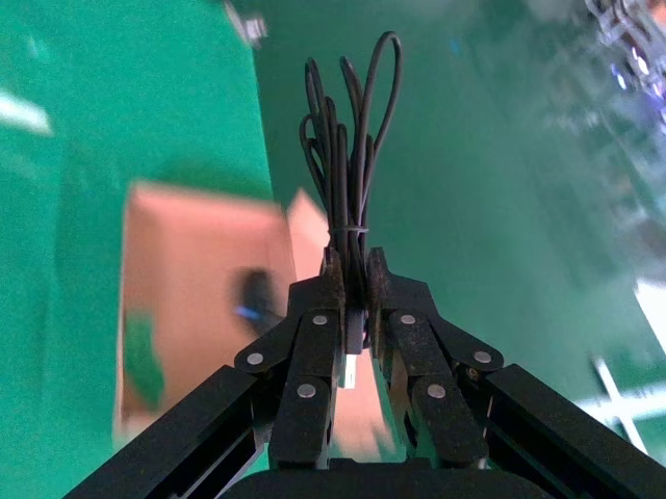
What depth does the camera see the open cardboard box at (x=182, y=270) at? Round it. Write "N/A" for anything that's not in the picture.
45 cm.
